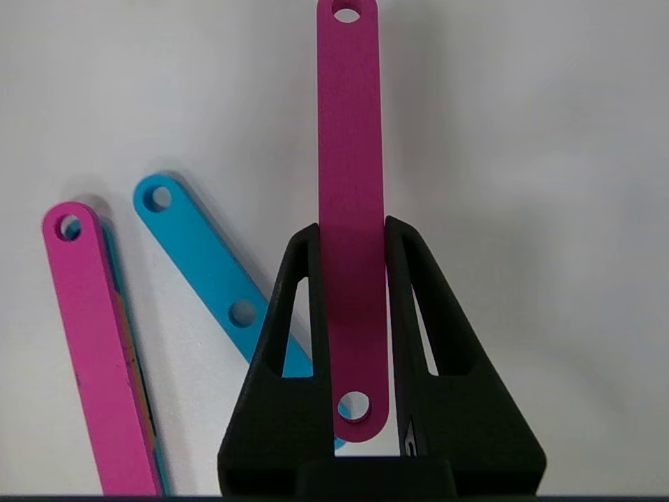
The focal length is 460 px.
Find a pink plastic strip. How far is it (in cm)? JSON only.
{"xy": [352, 197], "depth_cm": 12.7}
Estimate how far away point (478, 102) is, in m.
0.16
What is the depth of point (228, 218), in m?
0.17
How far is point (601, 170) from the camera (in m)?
0.16
